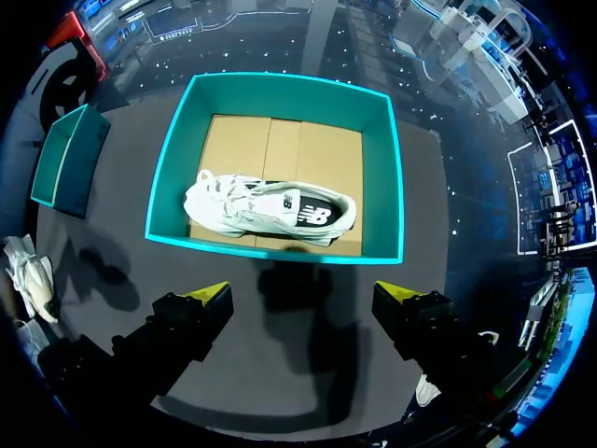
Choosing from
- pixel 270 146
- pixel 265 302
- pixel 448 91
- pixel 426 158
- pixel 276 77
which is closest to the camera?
pixel 276 77

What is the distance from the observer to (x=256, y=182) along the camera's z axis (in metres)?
0.313

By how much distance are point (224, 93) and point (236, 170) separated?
163 millimetres

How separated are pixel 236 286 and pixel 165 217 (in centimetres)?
18.4

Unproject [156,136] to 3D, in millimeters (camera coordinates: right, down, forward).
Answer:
(-371, -199, 371)

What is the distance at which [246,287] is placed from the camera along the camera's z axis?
0.354 metres

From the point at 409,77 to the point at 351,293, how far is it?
73.2 cm

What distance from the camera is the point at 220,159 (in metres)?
0.377

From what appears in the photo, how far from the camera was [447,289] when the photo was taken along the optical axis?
0.409 meters

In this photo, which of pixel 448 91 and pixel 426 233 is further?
pixel 448 91

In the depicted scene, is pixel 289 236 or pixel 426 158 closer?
pixel 289 236

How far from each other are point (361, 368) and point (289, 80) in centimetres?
62.3

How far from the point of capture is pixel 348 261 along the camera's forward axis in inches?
9.60

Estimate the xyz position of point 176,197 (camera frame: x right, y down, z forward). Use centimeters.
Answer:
(-22.0, -3.1, 29.5)

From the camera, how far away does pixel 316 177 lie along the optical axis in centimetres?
39.7

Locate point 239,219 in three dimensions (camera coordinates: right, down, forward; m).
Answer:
(-0.094, 0.006, 0.282)

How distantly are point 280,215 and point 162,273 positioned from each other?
0.302 m

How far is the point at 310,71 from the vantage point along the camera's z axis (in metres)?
0.448

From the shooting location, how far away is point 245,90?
1.020 ft

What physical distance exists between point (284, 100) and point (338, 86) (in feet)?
0.364

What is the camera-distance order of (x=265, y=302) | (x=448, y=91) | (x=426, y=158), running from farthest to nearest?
(x=448, y=91) → (x=426, y=158) → (x=265, y=302)

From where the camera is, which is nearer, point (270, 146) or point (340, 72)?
point (270, 146)

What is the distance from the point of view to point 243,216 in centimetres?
27.2
